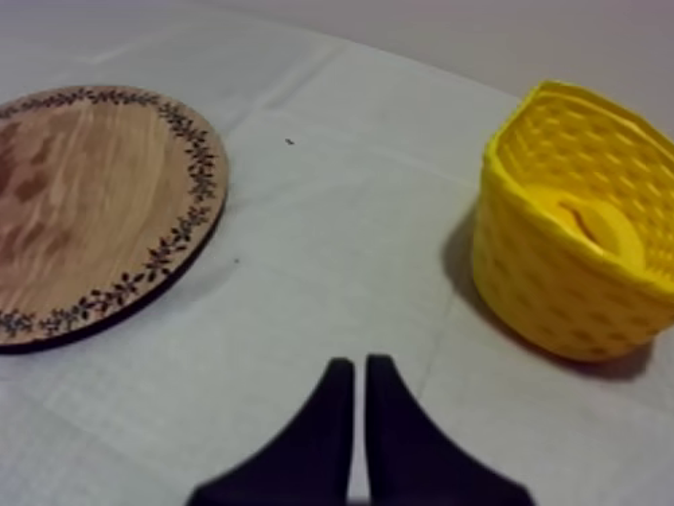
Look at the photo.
Q1. Quick one: the surface at (2, 120) nearer the lens than the surface at (506, 300)? Answer yes or no.
A1. No

Q2. From the camera's viewpoint, is the surface at (401, 215) closer in than the surface at (497, 42)? Answer yes or no.
A2. Yes

Q3. Checking: how far is the surface at (206, 209) from my camera right now in inches?
A3. 14.4

Q4. Camera-to-surface at (163, 207) range in inches?
A4. 14.4

Q5. Camera distance of the surface at (154, 93) in inches?
A5. 18.4

Q6. Measure the straight-line distance from the surface at (163, 207) to the surface at (497, 42). [inches]
A6. 17.0

